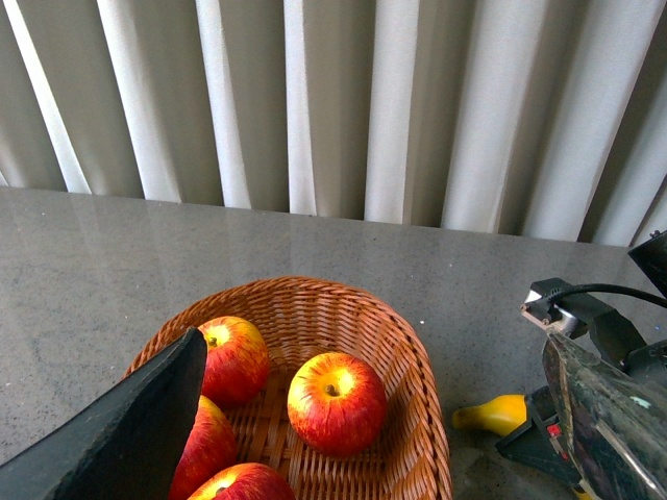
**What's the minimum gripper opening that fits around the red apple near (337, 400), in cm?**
7.0 cm

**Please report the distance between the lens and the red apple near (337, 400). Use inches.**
11.1 in

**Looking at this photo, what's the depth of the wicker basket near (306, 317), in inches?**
16.5 in

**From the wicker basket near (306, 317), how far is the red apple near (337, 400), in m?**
0.145 m

